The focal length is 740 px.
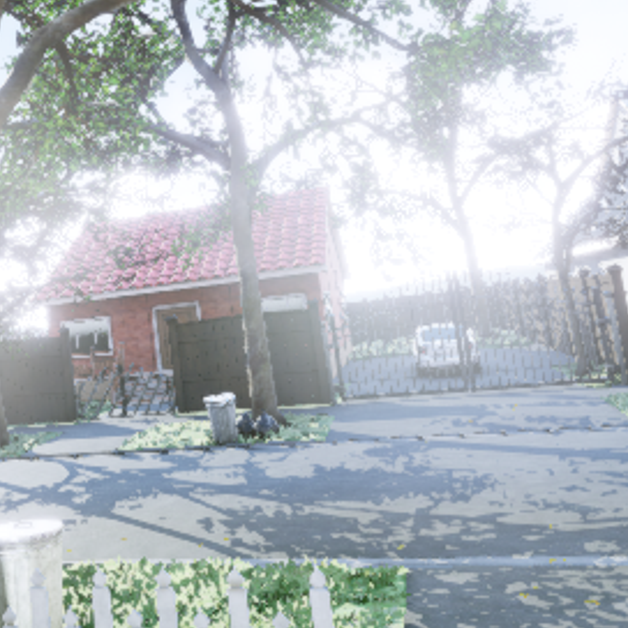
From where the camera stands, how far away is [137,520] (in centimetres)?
1022

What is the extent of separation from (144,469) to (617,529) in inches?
310

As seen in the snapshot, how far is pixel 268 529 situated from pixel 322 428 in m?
6.77

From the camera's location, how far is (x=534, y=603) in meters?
6.83

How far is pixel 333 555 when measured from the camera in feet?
27.9

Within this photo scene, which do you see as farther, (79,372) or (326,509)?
(79,372)

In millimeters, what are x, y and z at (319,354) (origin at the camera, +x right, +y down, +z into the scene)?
(-62, 936, 19310)

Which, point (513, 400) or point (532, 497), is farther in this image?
point (513, 400)

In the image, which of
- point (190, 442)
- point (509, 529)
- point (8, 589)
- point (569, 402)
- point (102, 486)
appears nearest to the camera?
point (8, 589)

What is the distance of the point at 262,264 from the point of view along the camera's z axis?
81.2 ft

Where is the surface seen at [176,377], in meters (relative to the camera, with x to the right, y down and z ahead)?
(-3.80, 1.66, 19.73)

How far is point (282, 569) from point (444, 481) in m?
4.06

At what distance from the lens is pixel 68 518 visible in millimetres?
10541

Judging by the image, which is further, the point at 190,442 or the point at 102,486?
the point at 190,442

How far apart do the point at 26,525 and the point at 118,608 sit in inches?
44.5

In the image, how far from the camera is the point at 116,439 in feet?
55.9

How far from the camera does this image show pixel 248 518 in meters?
10.0

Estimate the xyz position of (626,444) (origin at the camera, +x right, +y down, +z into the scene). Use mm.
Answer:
(4550, 1886, 13050)

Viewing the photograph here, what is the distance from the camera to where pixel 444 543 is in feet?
28.5

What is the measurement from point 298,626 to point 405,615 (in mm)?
868

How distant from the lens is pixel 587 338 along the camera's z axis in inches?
891

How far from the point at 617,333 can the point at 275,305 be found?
10239mm

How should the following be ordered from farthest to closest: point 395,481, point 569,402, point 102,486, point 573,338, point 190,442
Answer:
point 573,338 → point 569,402 → point 190,442 → point 102,486 → point 395,481
